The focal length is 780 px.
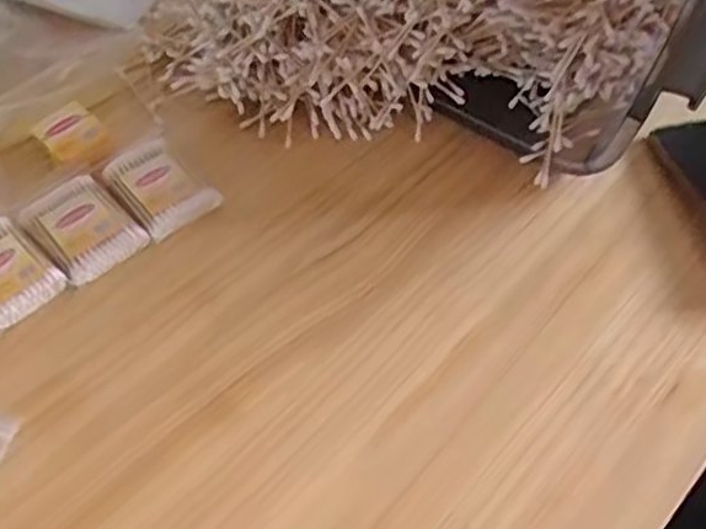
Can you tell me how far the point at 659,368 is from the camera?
0.493 meters

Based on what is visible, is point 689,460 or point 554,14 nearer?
point 689,460

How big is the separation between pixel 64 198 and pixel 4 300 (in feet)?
0.293

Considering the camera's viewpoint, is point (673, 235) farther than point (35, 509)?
Yes

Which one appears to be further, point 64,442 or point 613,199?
point 613,199

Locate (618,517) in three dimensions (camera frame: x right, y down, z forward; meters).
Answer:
(0.154, 0.147, 0.451)

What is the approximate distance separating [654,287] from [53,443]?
1.340 feet

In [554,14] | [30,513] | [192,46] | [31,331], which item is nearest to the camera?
[30,513]

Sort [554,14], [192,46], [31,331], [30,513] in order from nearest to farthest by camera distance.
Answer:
[30,513] < [31,331] < [554,14] < [192,46]

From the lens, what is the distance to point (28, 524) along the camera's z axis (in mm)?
435

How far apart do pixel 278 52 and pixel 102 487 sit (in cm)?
34.2

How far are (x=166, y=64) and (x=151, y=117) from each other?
0.052 metres

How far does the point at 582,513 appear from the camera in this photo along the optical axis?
44.8cm

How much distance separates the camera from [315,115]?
0.611 meters

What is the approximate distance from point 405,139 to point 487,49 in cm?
9.5

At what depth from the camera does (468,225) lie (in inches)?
22.55

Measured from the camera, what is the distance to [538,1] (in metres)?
0.529

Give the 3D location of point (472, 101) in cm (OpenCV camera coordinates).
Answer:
(9.6, -13.0, 62.1)

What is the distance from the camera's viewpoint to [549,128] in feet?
1.929

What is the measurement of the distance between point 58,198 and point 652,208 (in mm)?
430

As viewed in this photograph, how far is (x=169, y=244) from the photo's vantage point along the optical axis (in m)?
0.526

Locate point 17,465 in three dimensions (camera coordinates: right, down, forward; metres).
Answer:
(-0.194, 0.117, 0.449)

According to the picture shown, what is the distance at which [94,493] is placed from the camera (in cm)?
44.6
